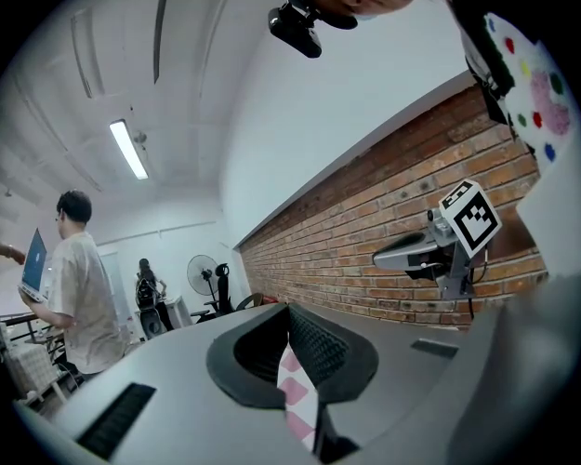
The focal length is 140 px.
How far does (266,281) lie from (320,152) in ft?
5.77

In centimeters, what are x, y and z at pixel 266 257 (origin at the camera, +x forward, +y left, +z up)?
(172.9, 30.6, -31.2)

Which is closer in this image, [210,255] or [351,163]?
[351,163]

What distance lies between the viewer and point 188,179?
8.486 ft

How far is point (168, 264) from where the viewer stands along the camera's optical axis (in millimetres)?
2258

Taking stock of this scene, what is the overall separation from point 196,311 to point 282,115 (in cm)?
344.0

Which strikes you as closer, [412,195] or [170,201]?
[412,195]

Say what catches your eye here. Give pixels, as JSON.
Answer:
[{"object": "cloth", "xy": [296, 393]}]

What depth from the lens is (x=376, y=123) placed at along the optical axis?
1.158 feet

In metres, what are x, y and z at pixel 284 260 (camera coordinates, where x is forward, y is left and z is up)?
(1.339, 0.054, -0.277)

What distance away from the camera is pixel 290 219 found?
112.8 cm

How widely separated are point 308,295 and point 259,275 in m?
1.20

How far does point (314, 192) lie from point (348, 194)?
241 millimetres

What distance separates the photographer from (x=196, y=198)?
2783 millimetres

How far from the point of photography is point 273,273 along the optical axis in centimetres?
162.9

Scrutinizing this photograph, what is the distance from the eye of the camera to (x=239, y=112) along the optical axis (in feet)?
4.20

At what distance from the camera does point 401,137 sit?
15.70 inches

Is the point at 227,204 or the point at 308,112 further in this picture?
the point at 227,204
